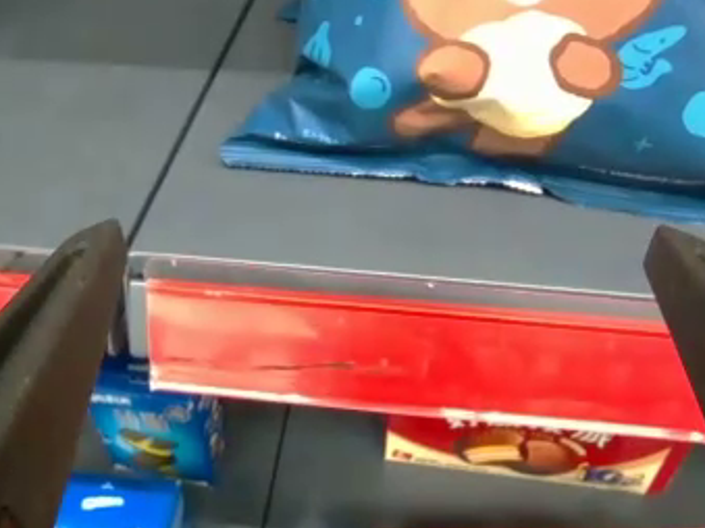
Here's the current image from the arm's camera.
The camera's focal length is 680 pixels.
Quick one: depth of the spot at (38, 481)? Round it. about 0.08 meters
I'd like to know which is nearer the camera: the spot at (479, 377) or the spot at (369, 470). the spot at (479, 377)
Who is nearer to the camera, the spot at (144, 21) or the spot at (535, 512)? the spot at (144, 21)
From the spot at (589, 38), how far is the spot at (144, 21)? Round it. about 0.25 meters
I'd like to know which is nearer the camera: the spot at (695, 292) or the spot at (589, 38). the spot at (695, 292)
